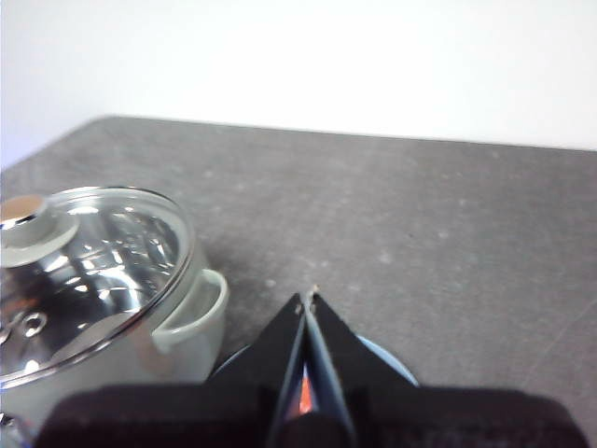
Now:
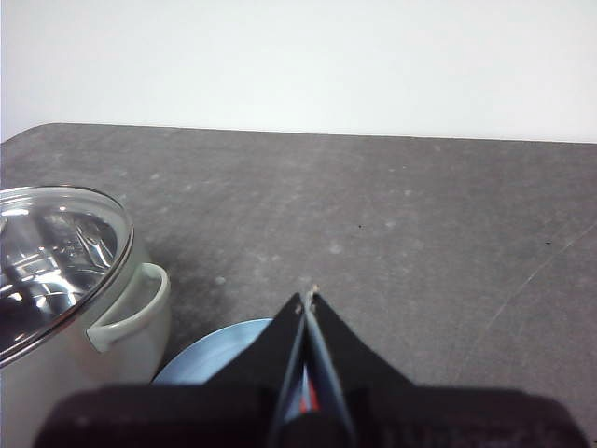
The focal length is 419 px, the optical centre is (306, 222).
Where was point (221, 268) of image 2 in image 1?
[271, 271]
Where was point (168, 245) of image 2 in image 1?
[220, 244]
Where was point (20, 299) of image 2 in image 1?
[85, 291]
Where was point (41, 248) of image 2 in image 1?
[105, 242]
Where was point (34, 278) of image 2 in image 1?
[100, 272]
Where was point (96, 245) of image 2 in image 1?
[159, 245]
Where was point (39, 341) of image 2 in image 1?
[109, 342]
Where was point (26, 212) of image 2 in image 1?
[95, 211]
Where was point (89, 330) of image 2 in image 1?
[154, 333]
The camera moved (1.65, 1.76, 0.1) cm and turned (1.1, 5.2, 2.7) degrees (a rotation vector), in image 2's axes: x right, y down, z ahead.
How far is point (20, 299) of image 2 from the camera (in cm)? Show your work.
Same point in image 1: (85, 291)
Lens distortion: small
Corrected for the turn = (85, 291) rotated by (-1.1, -5.2, -2.7) degrees = (37, 315)
Parallax in x = 37 − 20 = 17 px
Pixels from centre = 37 − 306 = -269 px
Depth = (focal length × move right − pixels from centre × move ahead) ÷ parallax = (419 × 1.65 − (-269) × 0.1) ÷ 17 = (691.35 − (-26.9)) ÷ 17 = 718.25 ÷ 17 = 42.2 cm
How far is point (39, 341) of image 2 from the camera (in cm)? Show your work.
Same point in image 1: (109, 342)
Lens distortion: small
Corrected for the turn = (109, 342) rotated by (-1.1, -5.2, -2.7) degrees = (66, 367)
Parallax in x = 66 − 39 = 27 px
Pixels from centre = 66 − 306 = -240 px
Depth = (focal length × move right − pixels from centre × move ahead) ÷ parallax = (419 × 1.65 − (-240) × 0.1) ÷ 27 = (691.35 − (-24)) ÷ 27 = 715.35 ÷ 27 = 26.5 cm
